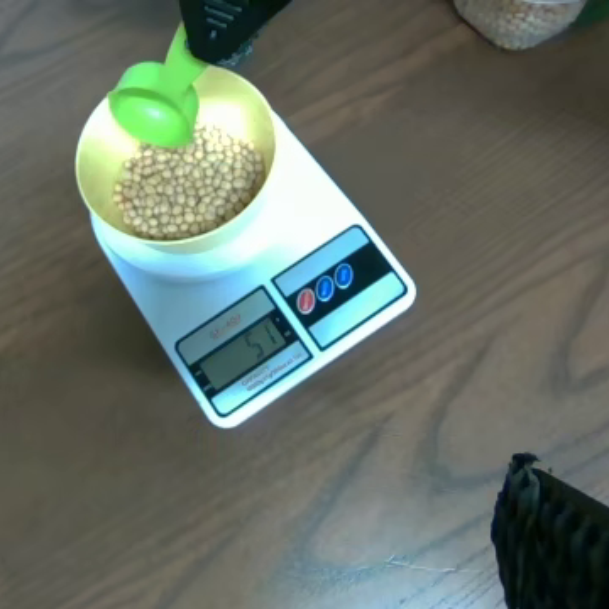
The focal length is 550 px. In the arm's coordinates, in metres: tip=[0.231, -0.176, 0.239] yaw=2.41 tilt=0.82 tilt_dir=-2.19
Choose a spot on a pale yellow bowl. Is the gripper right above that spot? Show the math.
Pale yellow bowl: pixel (234, 109)
Where the gripper would land: (291, 507)
Gap right in the picture ≈ -0.028 m
Gap up in the picture ≈ 0.232 m
Picture right, in the arm's axes = (cos(yaw), sin(yaw)) = (cos(2.41), sin(2.41)) = (-0.744, 0.668)
Picture up, in the arm's axes = (-sin(yaw), cos(yaw)) = (-0.668, -0.744)
Move = gap right * picture right + gap up * picture up = -0.028 * (-0.744, 0.668) + 0.232 * (-0.668, -0.744) = (-0.134, -0.191) m
Target = tip + move = (0.231, -0.176) + (-0.134, -0.191) = (0.097, -0.367) m
Distance to move = sqrt((-0.134)^2 + (-0.191)^2) = 0.233 m
Lined up (within 0.02 m)? 0.233 >= 0.02, so no
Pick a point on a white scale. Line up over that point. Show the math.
White scale: pixel (261, 305)
Where the gripper would land: (291, 507)
Gap right in the picture ≈ -0.016 m
Gap up in the picture ≈ 0.118 m
Picture right, in the arm's axes = (cos(yaw), sin(yaw)) = (cos(2.41), sin(2.41)) = (-0.744, 0.668)
Picture up, in the arm's axes = (-sin(yaw), cos(yaw)) = (-0.668, -0.744)
Move = gap right * picture right + gap up * picture up = -0.016 * (-0.744, 0.668) + 0.118 * (-0.668, -0.744) = (-0.067, -0.098) m
Target = tip + move = (0.231, -0.176) + (-0.067, -0.098) = (0.164, -0.274) m
Distance to move = sqrt((-0.067)^2 + (-0.098)^2) = 0.119 m
Lined up to begin with (within 0.02 m)? 0.119 >= 0.02, so no
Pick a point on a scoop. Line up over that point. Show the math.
Scoop: pixel (151, 98)
Where the gripper would land: (291, 507)
Gap right in the picture ≈ -0.059 m
Gap up in the picture ≈ 0.184 m
Picture right, in the arm's axes = (cos(yaw), sin(yaw)) = (cos(2.41), sin(2.41)) = (-0.744, 0.668)
Picture up, in the arm's axes = (-sin(yaw), cos(yaw)) = (-0.668, -0.744)
Move = gap right * picture right + gap up * picture up = -0.059 * (-0.744, 0.668) + 0.184 * (-0.668, -0.744) = (-0.079, -0.176) m
Target = tip + move = (0.231, -0.176) + (-0.079, -0.176) = (0.152, -0.352) m
Distance to move = sqrt((-0.079)^2 + (-0.176)^2) = 0.193 m
Lined up to begin with (within 0.02 m)? 0.193 >= 0.02, so no
